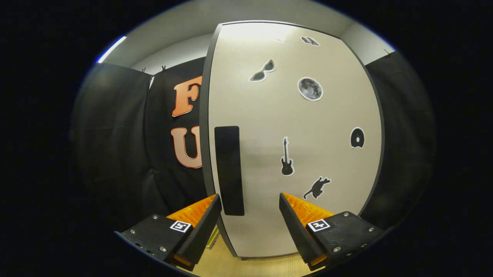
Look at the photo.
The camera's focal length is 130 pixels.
For my lab report, what is the width of the black vertical bar handle, in centimeters? Digits only. Answer: 3.3
I'd like the distance from the camera to the black vertical bar handle. In centimeters, please. Digits only. Answer: 15.9
